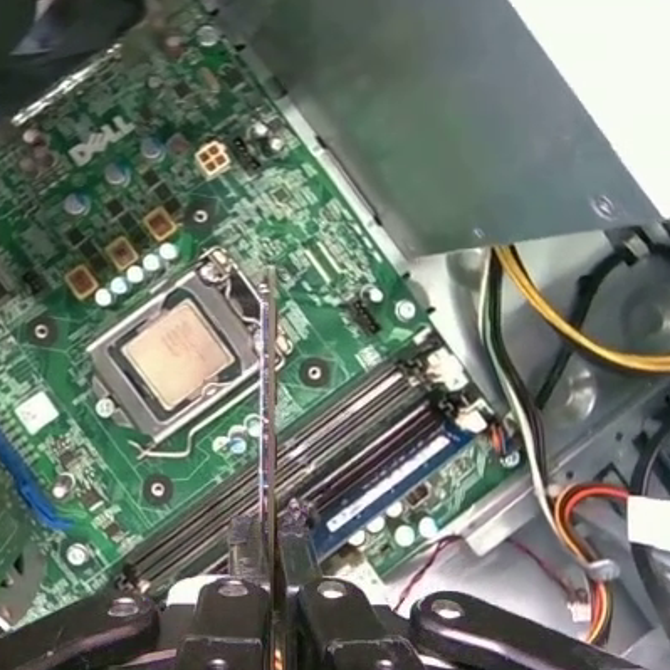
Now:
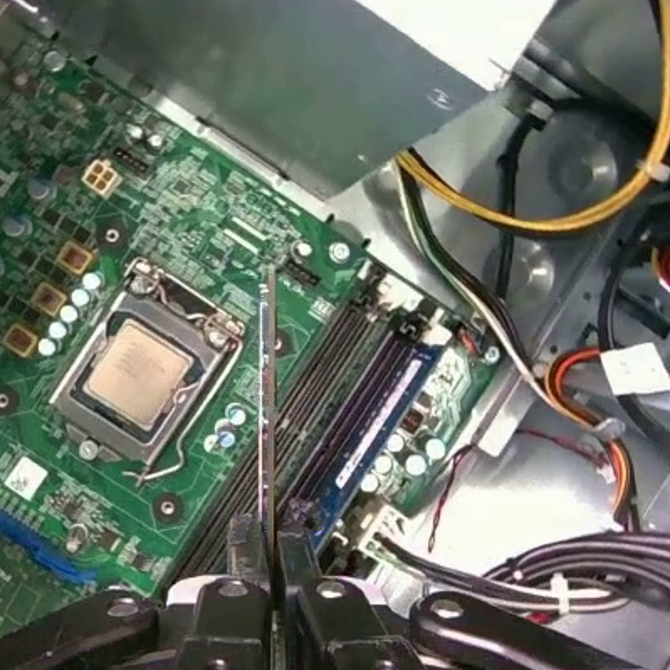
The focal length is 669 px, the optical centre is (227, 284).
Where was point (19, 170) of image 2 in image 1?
[137, 124]
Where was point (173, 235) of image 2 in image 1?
[257, 238]
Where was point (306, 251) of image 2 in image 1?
[376, 297]
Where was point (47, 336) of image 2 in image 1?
[107, 288]
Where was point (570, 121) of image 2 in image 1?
[659, 268]
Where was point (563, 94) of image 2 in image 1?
[663, 241]
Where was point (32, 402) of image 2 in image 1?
[69, 343]
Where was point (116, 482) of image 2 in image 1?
[119, 448]
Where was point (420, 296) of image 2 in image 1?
[465, 379]
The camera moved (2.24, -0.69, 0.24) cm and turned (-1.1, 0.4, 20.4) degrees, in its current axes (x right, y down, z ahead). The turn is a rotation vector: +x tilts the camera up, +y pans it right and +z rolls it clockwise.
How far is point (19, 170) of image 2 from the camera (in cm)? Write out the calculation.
Match in image 1: (137, 124)
Lens distortion: small
With the camera's turn undone = (137, 124) rotated by (1.1, -0.4, -20.4) degrees = (79, 153)
Disparity in x = 79 - 19 = 60 px
Pixels from centre = 79 - 227 = -148 px
Depth = (focal length * move right - pixels from centre * move ahead) / disparity = (669 * 2.24 - (-148) * 0.24) / 60 = (1498.56 - (-35.52)) / 60 = 1534.08 / 60 = 25.6 cm
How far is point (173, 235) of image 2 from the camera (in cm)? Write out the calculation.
Match in image 1: (257, 238)
Lens distortion: small
With the camera's turn undone = (257, 238) rotated by (1.1, -0.4, -20.4) degrees = (232, 219)
Disparity in x = 232 - 173 = 59 px
Pixels from centre = 232 - 227 = 5 px
Depth = (focal length * move right - pixels from centre * move ahead) / disparity = (669 * 2.24 - 5 * 0.24) / 59 = (1498.56 - 1.2) / 59 = 1497.36 / 59 = 25.4 cm
